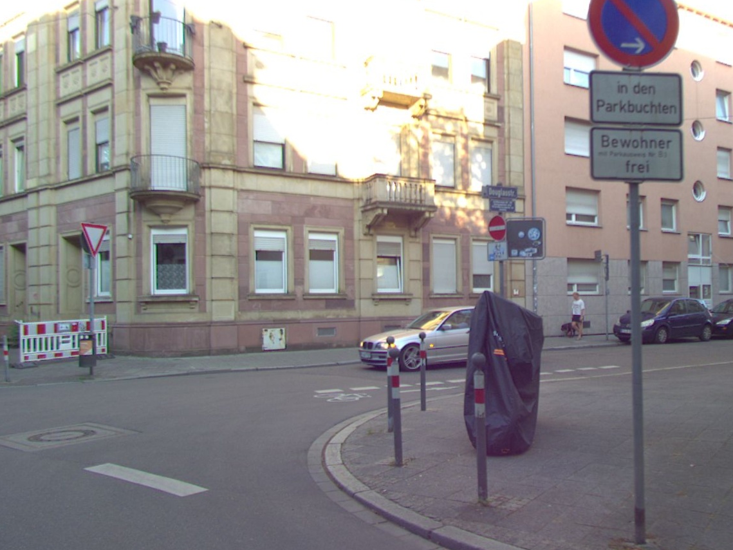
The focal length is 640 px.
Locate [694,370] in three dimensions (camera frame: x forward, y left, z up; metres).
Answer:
(12.75, -6.81, -1.93)

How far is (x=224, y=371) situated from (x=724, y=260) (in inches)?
962

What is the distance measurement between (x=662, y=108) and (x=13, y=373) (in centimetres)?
1587

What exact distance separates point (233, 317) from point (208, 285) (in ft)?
3.65

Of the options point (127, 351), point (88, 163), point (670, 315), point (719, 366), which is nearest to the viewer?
point (719, 366)

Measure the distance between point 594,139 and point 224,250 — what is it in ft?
51.3

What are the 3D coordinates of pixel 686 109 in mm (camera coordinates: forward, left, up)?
(3649, -1889, 949)

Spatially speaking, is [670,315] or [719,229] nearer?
[670,315]

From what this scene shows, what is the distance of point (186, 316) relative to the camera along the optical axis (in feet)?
58.8

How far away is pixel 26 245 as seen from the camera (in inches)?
892

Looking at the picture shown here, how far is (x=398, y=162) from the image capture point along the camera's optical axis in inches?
833

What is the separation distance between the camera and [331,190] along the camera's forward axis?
2005cm

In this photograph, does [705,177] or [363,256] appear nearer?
[363,256]

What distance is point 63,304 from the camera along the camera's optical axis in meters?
21.1

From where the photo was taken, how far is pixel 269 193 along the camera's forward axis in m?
19.1

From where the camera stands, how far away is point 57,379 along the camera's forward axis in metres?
14.8

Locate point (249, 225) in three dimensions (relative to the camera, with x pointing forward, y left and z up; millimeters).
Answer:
(18839, 3316, 1381)

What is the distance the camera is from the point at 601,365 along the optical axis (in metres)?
15.0

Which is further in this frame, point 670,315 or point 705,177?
point 705,177

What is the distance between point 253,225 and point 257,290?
184cm

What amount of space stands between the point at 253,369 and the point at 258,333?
275 cm

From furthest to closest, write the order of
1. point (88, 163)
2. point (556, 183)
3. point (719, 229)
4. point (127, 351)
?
point (719, 229)
point (556, 183)
point (88, 163)
point (127, 351)

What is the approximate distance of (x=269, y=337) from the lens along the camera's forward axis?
1876 centimetres
